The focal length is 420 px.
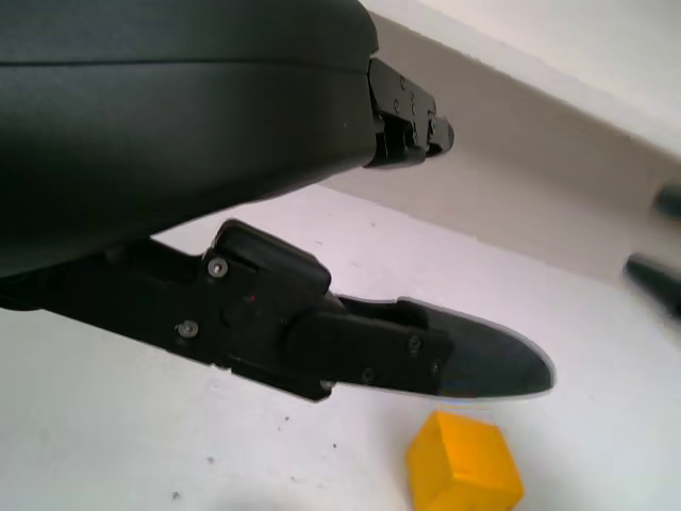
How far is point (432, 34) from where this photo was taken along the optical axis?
0.504m

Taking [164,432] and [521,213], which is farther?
[521,213]

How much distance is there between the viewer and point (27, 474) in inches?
7.20

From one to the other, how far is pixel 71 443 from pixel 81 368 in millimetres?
42

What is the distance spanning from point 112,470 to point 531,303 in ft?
1.607

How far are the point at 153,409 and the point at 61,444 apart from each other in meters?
0.043

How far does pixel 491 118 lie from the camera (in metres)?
0.559

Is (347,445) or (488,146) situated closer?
(347,445)

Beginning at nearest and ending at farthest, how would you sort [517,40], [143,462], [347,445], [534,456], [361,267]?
[143,462] → [347,445] → [534,456] → [361,267] → [517,40]

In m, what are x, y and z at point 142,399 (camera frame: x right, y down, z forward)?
(-0.109, 0.081, 0.227)

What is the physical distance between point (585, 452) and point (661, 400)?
0.707 ft

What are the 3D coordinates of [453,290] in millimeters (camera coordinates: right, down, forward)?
(126, 43, 465)

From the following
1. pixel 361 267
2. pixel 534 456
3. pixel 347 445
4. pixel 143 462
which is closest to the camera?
pixel 143 462

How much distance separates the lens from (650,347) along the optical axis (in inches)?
23.49

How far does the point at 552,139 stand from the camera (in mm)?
584

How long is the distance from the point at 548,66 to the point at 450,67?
0.134 metres

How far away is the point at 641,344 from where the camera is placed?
590 millimetres

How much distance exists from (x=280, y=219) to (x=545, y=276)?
0.422m

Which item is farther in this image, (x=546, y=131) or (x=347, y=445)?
(x=546, y=131)

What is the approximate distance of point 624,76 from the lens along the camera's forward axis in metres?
0.595

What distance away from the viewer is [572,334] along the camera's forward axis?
0.523m

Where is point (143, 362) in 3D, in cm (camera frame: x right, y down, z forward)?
(-11.6, 6.5, 24.4)

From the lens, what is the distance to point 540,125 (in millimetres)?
572
